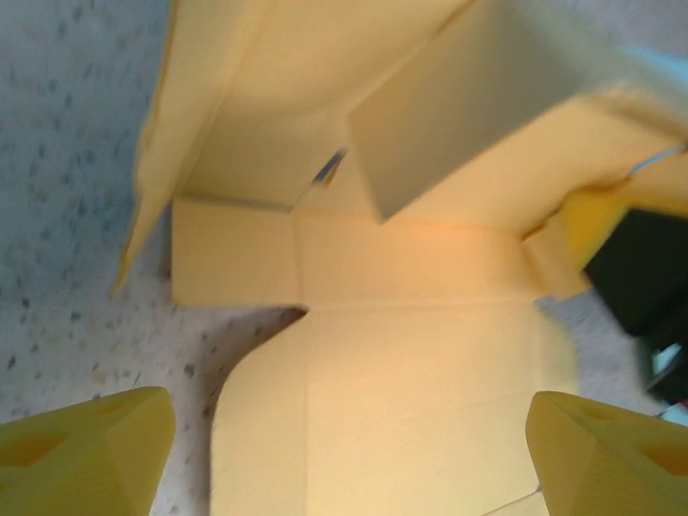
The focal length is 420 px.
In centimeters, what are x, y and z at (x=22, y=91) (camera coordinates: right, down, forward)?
(-9.5, -4.9, 12.2)

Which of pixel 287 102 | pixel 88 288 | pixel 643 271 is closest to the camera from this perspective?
pixel 287 102

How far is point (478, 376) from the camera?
214 mm

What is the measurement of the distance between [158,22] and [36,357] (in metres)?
0.12

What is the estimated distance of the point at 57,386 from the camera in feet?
0.40

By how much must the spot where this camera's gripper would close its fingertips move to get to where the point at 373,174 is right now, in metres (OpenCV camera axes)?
(0.006, -0.054, 0.008)

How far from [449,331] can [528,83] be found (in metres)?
0.14

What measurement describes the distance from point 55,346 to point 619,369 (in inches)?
12.91

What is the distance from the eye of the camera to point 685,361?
15.3 centimetres

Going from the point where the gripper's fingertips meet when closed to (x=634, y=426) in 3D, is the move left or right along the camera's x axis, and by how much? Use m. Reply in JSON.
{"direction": "right", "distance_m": 0.049}

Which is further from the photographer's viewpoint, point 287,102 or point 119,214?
point 119,214

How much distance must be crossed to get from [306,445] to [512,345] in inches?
5.04

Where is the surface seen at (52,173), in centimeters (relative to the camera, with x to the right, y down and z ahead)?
(-8.8, -2.5, 12.5)

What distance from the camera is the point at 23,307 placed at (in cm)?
11.9

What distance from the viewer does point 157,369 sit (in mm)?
136

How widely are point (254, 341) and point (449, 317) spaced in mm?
99

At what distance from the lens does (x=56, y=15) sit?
12.8cm

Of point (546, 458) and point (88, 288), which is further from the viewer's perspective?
point (88, 288)

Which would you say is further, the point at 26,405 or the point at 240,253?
the point at 240,253

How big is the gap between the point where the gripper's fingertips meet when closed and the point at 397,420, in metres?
0.10

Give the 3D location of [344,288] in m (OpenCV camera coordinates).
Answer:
(0.000, 0.013, 0.174)

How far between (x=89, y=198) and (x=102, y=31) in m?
0.06

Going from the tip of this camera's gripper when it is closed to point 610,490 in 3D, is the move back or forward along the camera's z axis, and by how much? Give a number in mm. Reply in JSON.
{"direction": "back", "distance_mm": 27}

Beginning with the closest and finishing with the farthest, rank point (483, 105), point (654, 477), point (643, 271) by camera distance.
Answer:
1. point (654, 477)
2. point (483, 105)
3. point (643, 271)

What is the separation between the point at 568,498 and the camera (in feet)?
0.26

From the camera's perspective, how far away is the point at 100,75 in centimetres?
13.3

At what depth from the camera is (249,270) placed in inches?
5.98
